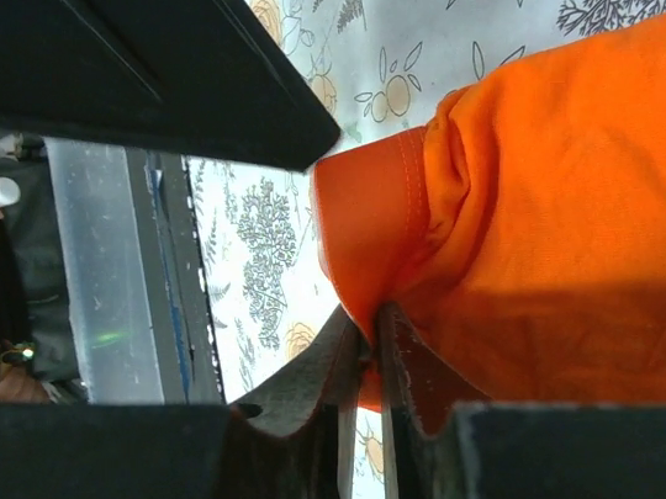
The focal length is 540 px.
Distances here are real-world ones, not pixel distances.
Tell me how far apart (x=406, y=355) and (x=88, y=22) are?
0.083 meters

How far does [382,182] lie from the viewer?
0.438 ft

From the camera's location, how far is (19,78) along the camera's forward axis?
101mm

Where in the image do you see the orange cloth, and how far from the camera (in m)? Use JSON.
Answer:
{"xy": [646, 192], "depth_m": 0.098}

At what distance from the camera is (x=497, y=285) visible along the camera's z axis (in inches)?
5.08

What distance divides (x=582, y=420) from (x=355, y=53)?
17.2 cm

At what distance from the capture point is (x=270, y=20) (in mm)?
231

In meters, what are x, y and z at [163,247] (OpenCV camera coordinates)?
(-0.120, -0.002, 0.390)

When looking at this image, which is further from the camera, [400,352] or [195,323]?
[195,323]

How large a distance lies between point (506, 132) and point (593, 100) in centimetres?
2.2

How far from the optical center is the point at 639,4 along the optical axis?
10.5 centimetres

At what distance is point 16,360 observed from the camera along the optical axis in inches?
35.01

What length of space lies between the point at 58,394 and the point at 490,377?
92.4cm

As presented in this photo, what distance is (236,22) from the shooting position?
10.0 cm

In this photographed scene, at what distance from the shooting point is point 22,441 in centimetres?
3.4

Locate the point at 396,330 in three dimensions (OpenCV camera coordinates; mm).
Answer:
(14, 18, 116)

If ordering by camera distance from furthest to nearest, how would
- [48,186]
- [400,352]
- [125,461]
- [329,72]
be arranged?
[48,186]
[329,72]
[400,352]
[125,461]

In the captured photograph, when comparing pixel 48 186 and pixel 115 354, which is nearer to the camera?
pixel 115 354
